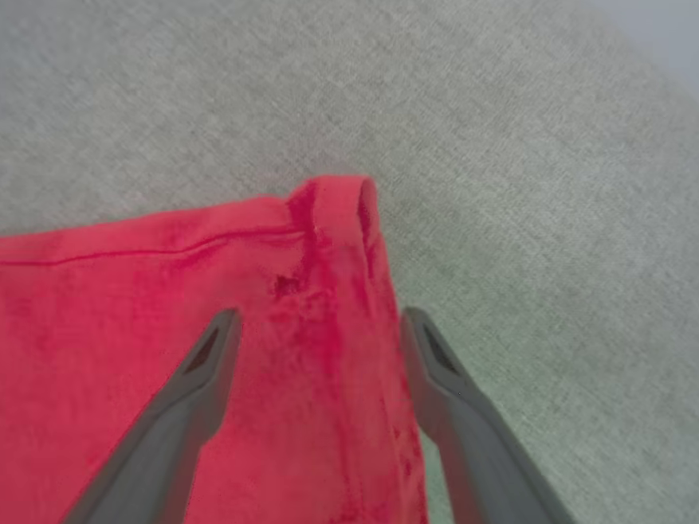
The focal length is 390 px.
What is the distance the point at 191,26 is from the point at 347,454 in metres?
0.154

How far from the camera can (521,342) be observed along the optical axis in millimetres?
141

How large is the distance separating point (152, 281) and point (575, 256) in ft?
0.482

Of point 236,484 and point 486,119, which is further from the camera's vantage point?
point 486,119

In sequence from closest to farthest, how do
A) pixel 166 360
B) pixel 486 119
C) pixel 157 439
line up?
pixel 157 439, pixel 166 360, pixel 486 119

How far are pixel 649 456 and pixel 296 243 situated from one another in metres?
0.146

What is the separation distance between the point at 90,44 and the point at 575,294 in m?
0.193

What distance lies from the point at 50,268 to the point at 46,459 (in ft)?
0.193

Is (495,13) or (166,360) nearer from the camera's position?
(166,360)

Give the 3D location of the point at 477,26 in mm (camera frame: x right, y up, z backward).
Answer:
(50, 92, -155)

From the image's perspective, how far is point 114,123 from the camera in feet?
0.407

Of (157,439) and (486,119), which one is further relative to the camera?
(486,119)

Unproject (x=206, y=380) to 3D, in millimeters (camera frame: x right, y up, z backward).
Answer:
(-29, -24, -78)

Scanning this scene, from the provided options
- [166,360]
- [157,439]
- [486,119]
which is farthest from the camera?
[486,119]

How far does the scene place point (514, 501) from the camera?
62 mm

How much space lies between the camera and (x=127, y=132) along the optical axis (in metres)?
0.124

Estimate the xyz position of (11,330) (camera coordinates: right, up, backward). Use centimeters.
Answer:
(-10.6, -2.2, -11.2)

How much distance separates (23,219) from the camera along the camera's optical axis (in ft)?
0.386

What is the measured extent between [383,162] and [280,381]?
0.082 meters

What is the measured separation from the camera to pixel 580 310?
14.7 centimetres

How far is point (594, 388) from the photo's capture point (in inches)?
5.71

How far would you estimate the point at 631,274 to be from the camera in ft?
0.505

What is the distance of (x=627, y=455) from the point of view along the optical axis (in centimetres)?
14.5
